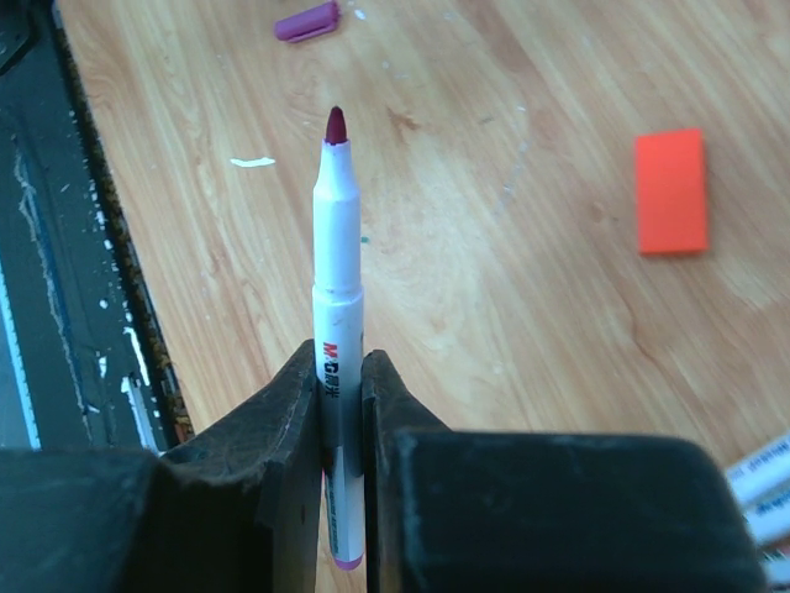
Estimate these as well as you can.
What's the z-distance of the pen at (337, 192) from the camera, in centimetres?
9.8 cm
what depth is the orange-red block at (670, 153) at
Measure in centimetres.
21.6 cm
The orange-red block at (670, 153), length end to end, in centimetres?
5.0 cm
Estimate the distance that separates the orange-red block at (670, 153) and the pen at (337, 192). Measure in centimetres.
18.0 cm
